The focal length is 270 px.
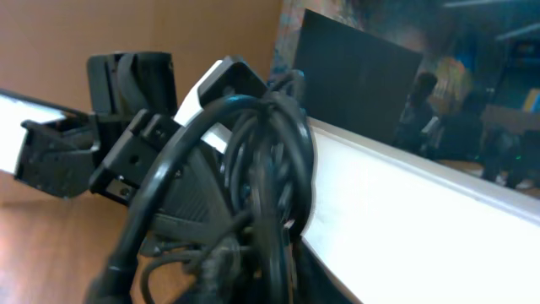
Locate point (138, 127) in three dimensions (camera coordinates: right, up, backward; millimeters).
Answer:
(-82, 14, -173)

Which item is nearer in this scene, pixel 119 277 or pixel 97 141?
pixel 119 277

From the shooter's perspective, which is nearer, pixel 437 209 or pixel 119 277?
pixel 119 277

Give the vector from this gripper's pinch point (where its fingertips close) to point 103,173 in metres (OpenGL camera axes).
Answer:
(-0.107, 0.020, -0.083)

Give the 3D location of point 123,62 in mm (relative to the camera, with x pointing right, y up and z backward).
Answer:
(-121, 74, -228)

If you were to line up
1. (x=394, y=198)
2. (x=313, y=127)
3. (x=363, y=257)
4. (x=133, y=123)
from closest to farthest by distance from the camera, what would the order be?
(x=133, y=123), (x=394, y=198), (x=363, y=257), (x=313, y=127)

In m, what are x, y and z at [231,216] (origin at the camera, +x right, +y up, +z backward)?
(-0.017, -0.031, -0.130)

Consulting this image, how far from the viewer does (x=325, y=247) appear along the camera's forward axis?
2.663 ft

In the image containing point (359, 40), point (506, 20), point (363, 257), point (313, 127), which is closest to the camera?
point (363, 257)

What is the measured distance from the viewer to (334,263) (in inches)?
30.60

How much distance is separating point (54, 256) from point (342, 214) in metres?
0.73

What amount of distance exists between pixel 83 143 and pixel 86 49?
68.6cm

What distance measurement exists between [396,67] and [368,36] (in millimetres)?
220

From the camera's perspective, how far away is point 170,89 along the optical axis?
25.6 centimetres

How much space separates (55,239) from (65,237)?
0.068ft

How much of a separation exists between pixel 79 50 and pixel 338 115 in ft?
3.29

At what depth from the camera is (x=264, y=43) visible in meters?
1.04

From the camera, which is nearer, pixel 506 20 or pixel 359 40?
pixel 506 20

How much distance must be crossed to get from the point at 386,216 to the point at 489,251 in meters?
0.20

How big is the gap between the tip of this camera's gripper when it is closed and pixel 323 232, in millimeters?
774

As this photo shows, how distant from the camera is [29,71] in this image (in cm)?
71.9

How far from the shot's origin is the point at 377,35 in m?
1.28

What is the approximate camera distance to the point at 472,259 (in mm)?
498

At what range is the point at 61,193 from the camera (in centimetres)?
24.0

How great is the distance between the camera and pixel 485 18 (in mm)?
988

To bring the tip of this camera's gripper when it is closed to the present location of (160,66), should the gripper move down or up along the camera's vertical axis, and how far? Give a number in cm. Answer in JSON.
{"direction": "up", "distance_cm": 11.1}

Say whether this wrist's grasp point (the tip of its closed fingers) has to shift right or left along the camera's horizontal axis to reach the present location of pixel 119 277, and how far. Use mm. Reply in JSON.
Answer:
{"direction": "left", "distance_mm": 53}
